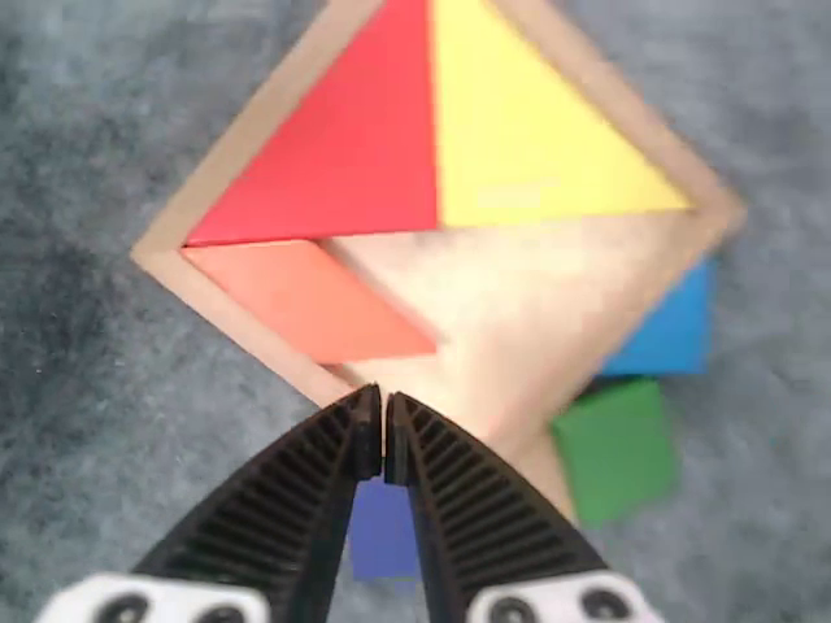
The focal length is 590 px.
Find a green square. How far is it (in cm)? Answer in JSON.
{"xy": [613, 434], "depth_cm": 17.8}
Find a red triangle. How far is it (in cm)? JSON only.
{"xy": [347, 168], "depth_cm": 16.3}
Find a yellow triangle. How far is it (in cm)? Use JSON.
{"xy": [529, 155], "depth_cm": 16.7}
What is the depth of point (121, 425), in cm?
18.4
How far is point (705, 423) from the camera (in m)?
0.190
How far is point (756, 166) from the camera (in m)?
0.175
